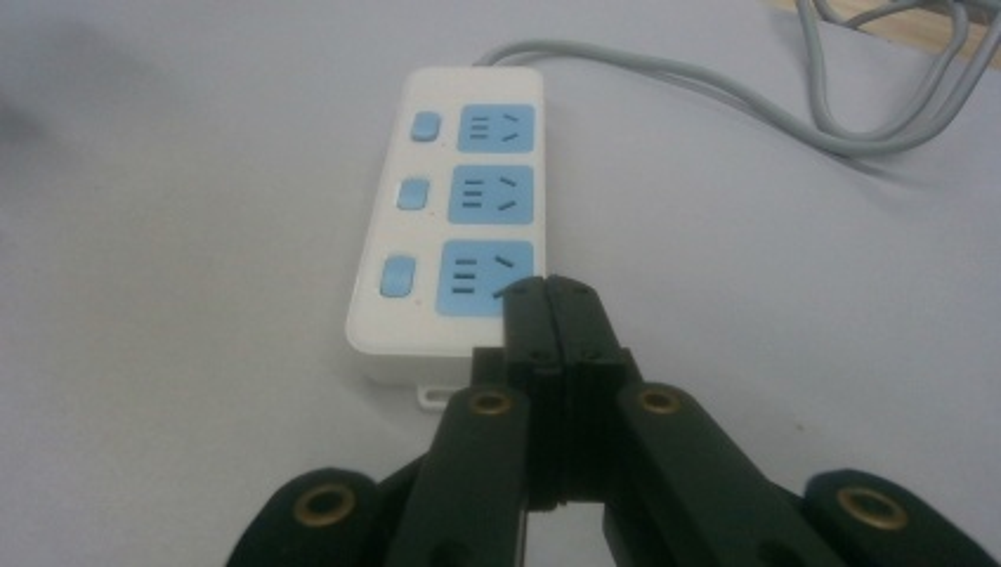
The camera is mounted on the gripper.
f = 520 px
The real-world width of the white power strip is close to 0.072m.
